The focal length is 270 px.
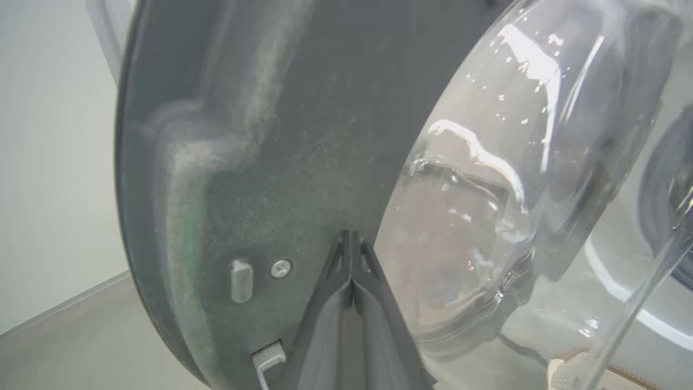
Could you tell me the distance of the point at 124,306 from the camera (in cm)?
65.9

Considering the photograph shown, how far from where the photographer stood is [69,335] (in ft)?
1.950

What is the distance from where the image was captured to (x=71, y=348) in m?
0.569

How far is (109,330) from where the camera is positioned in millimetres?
608

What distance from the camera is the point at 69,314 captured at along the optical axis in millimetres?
638

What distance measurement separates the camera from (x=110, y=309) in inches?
25.83
